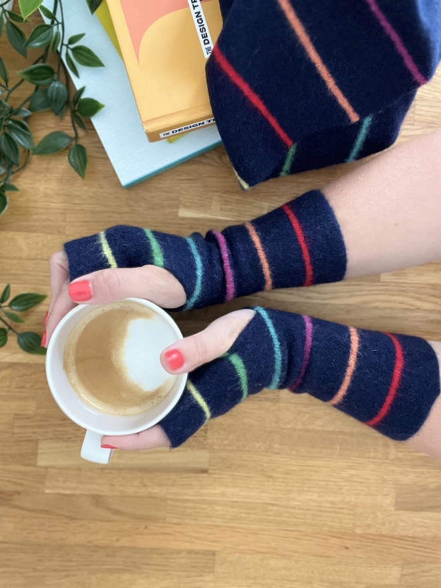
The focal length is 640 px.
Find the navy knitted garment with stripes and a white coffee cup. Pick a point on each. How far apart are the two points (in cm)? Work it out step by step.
Navy knitted garment with stripes: pixel (228, 252), depth ≈ 44.3 cm
White coffee cup: pixel (89, 413), depth ≈ 40.7 cm
Difference in the image plane ≈ 13.8 cm
Depth difference = 44.3 - 40.7 = 3.6 cm
Straight-line distance = sqrt(difference in the image plane^2 + depth difference^2) = sqrt(13.8^2 + 3.6^2) = 14.3 cm
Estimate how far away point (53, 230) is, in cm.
46.3
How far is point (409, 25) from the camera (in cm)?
36.2
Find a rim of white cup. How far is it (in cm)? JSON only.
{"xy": [55, 389], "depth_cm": 38.5}
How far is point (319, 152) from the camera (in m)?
0.430
